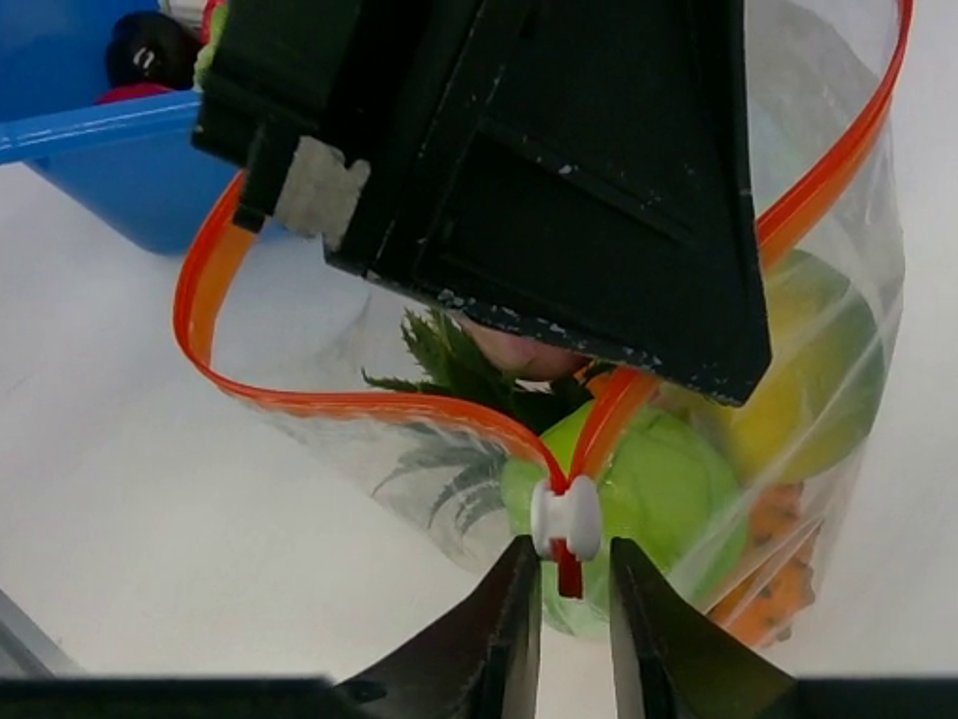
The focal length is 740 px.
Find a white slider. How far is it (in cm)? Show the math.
Position in the image: (571, 516)
Edge pixels: (531, 518), (601, 518)
Size in pixels = 601 − 531 = 70 px
Physical size ≈ 1.3 cm
Distance from the camera = focal length × physical size / size in pixels = 740 × 1.3 / 70 = 13.7 cm
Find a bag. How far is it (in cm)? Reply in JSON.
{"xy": [731, 494], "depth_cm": 19.6}
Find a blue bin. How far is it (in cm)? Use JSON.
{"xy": [119, 159], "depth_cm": 33.8}
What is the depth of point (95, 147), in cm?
32.8
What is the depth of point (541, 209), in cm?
10.6
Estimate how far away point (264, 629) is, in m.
0.358
